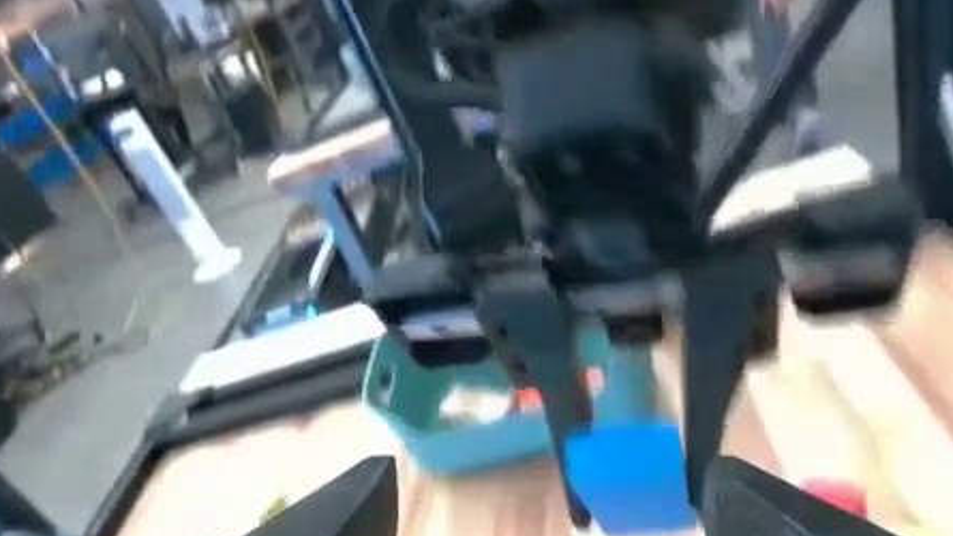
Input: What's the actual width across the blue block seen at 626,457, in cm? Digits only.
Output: 3.0
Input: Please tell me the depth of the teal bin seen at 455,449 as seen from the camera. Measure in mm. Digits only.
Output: 480
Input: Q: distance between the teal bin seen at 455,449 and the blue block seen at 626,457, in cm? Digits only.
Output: 30.2
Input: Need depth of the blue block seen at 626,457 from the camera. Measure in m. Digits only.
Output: 0.186
